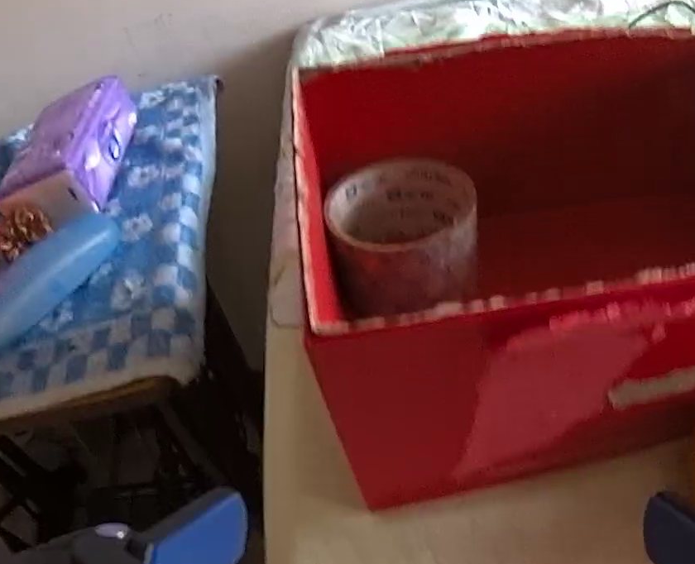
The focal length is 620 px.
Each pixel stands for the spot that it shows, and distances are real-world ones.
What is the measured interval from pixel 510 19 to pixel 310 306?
1.804 ft

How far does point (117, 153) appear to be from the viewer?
0.542 m

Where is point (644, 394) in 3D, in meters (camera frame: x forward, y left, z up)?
(0.222, -0.117, -0.044)

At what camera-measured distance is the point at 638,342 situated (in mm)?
195

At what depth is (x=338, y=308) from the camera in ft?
1.025

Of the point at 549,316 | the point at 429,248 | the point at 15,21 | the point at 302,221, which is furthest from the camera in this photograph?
the point at 15,21

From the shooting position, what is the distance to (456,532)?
25.5 centimetres

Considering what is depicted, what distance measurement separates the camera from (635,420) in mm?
238

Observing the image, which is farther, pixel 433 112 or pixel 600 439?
pixel 433 112

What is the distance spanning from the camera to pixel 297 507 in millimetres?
279

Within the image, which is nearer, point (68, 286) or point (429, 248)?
point (429, 248)

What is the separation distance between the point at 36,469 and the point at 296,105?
981mm

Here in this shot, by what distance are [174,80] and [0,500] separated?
762 millimetres

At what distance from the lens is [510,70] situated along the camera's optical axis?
1.038ft

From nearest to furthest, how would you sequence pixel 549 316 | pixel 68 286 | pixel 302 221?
1. pixel 549 316
2. pixel 302 221
3. pixel 68 286

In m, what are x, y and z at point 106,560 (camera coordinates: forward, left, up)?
(0.082, 0.038, -0.040)

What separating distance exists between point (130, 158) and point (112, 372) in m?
0.256

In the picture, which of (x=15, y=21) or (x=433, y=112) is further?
(x=15, y=21)

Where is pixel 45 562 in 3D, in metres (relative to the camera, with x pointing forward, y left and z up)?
(0.083, 0.050, -0.042)

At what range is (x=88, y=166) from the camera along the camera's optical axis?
488mm

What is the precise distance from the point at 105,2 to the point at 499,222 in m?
0.556

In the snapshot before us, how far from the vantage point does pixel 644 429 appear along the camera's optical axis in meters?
0.246

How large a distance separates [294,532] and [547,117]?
26.4 cm
